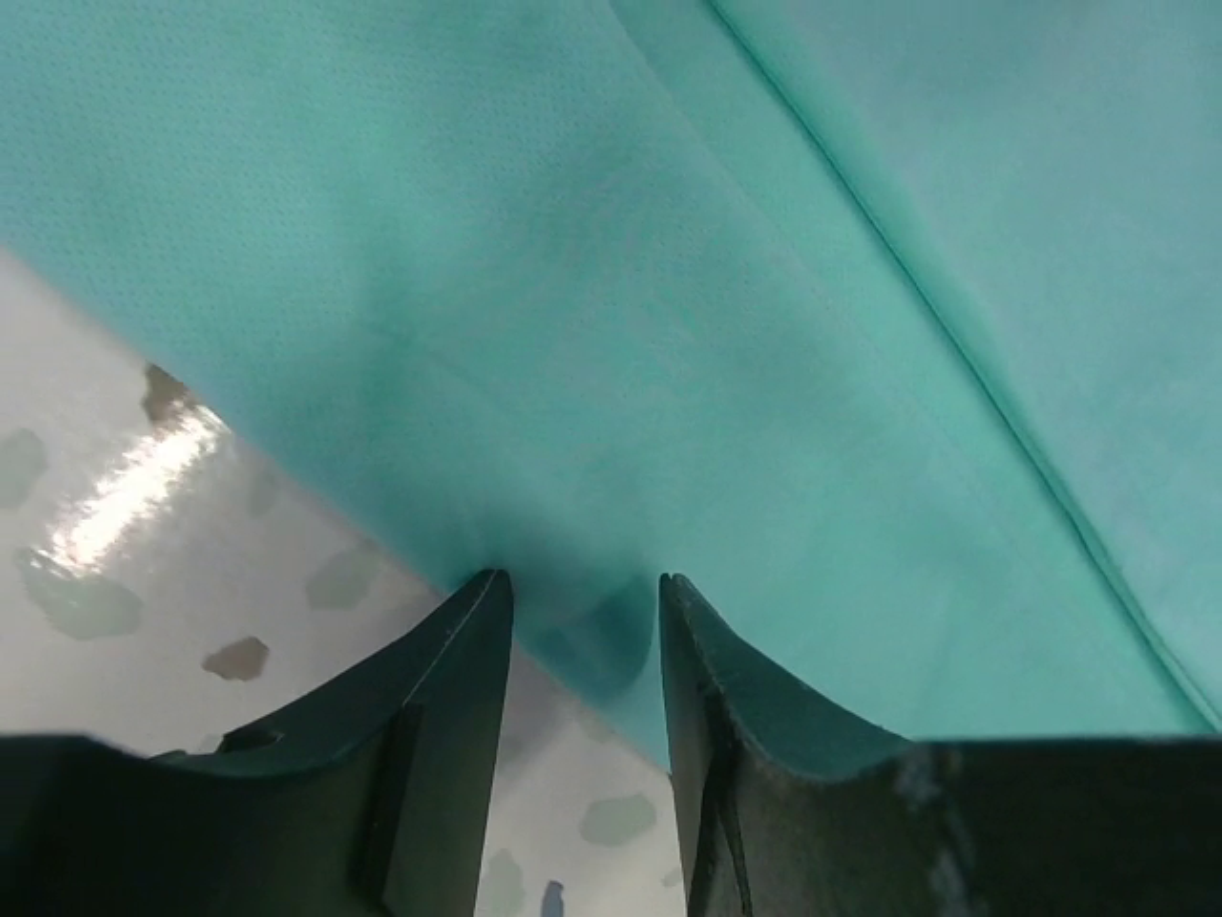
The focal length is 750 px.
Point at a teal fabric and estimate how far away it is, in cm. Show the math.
Position in the image: (520, 268)
Endpoints: (435, 582), (799, 122)
Size in the image = sqrt((799 - 435)^2 + (582 - 122)^2) = 587 px
True size: about 11.8 cm
Depth = focal length * true size / size in the image = 750 * 11.8 / 587 = 15.1 cm
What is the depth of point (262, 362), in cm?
12.9
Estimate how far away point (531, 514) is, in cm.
14.9
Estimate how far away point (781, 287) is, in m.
0.152
